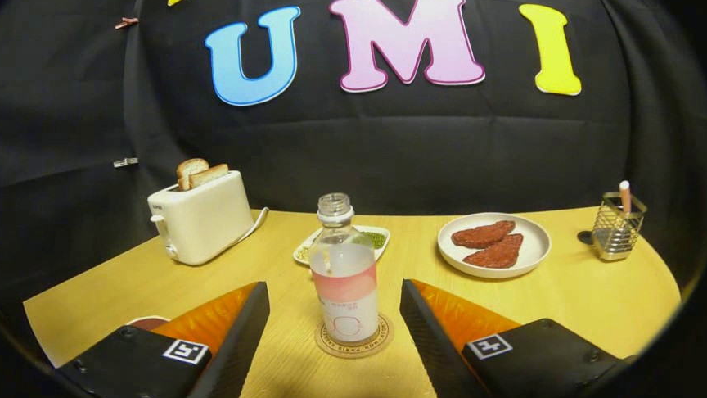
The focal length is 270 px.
[request] Depth check: which is nearer the camera, the round cork coaster at (381, 341) or the white toaster at (201, 218)?
[reply] The round cork coaster.
[request] Length of the straight line joining the white plate at (493, 244) and the round cork coaster at (381, 341), in cm?
[reply] 28.3 cm.
[request] I want to know how far the point at (443, 62) is from the camera. Measure in cm.
[reply] 51.4 cm.
[request] Is the point at (508, 45) at less than 19 cm from the camera?
[reply] No.
[request] Guess how far the white plate at (493, 244) is from the lens. Measure in cm.
[reply] 41.5 cm.
[request] Depth to the point at (296, 208), please. Measure in cm.
[reply] 74.4 cm.
